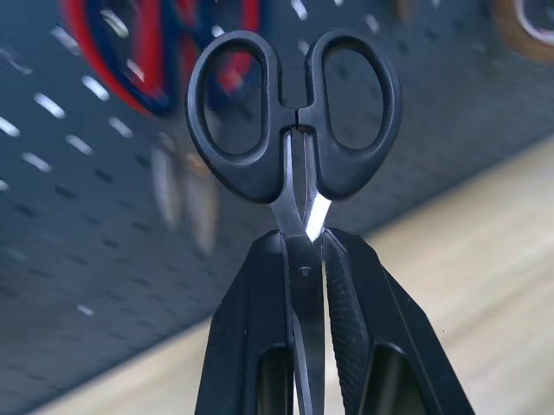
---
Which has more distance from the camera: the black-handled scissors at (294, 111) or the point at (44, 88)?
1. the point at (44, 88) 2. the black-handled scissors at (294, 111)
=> 1. the point at (44, 88)
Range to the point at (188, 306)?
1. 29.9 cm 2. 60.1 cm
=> 1. 29.9 cm
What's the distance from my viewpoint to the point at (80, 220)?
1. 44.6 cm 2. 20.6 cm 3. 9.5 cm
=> 2. 20.6 cm
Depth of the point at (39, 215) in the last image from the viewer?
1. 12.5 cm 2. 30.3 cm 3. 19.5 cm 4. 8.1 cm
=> 3. 19.5 cm
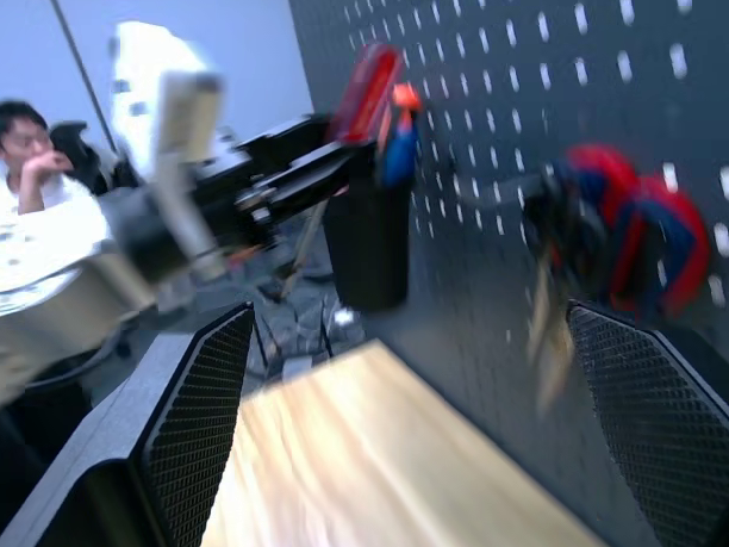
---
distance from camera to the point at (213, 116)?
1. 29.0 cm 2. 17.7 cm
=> 2. 17.7 cm
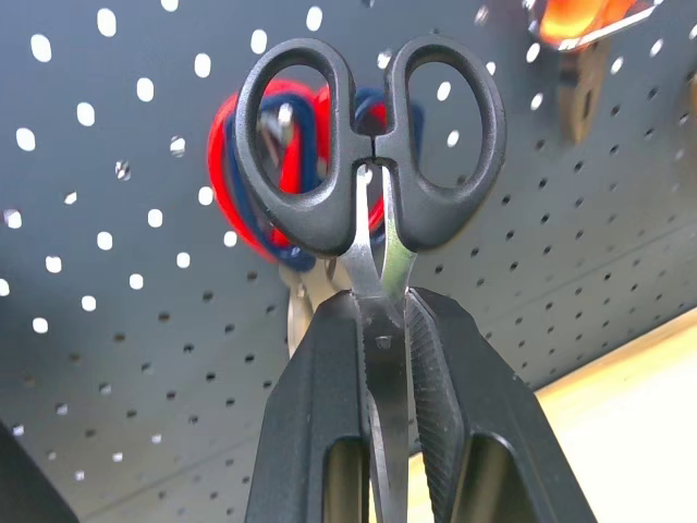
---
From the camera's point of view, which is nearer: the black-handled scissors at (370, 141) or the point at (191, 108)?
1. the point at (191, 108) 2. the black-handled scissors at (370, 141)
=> 2. the black-handled scissors at (370, 141)
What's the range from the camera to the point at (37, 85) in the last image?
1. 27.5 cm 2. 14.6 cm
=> 2. 14.6 cm
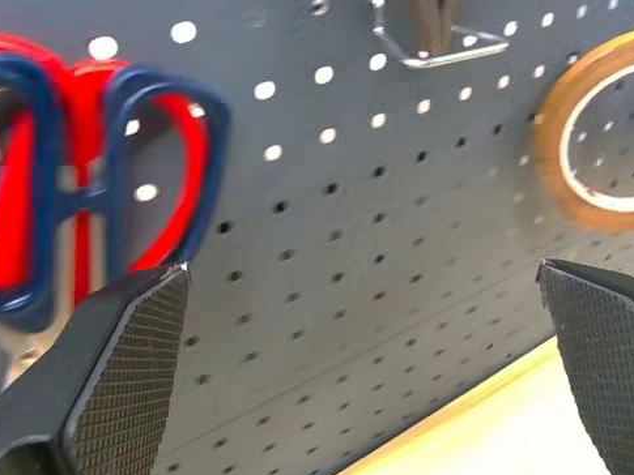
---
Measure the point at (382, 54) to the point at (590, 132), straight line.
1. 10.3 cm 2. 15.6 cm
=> 2. 15.6 cm
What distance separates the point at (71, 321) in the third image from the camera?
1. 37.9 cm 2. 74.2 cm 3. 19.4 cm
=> 3. 19.4 cm
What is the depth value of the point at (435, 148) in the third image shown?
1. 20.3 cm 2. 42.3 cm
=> 1. 20.3 cm
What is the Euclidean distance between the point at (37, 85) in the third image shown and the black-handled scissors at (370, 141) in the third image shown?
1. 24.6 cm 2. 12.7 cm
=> 2. 12.7 cm
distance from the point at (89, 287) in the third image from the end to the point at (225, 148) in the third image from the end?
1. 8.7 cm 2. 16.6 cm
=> 1. 8.7 cm
